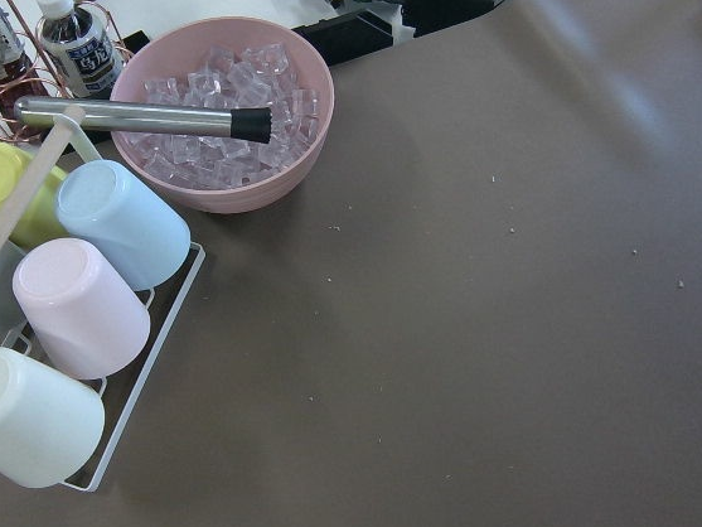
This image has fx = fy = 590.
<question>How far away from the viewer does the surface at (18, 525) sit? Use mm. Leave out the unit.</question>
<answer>453</answer>
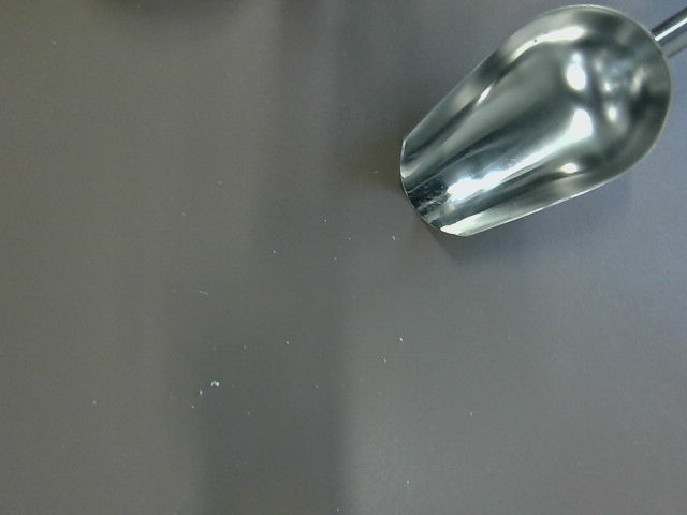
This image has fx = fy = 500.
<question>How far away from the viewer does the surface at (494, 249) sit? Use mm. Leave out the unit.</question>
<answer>305</answer>
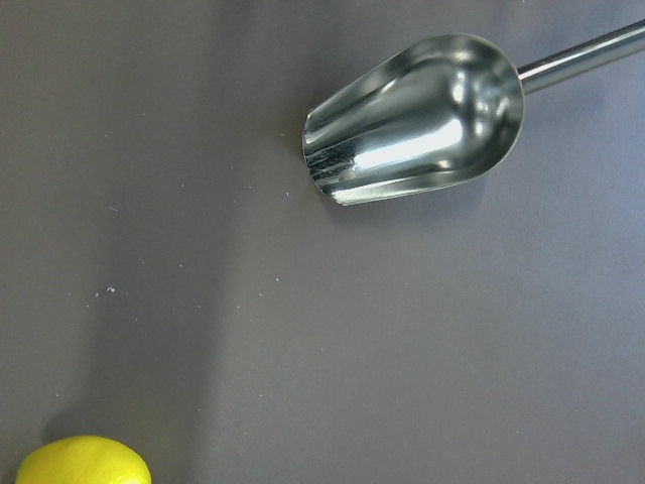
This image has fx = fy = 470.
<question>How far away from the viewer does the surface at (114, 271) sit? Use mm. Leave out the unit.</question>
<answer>337</answer>
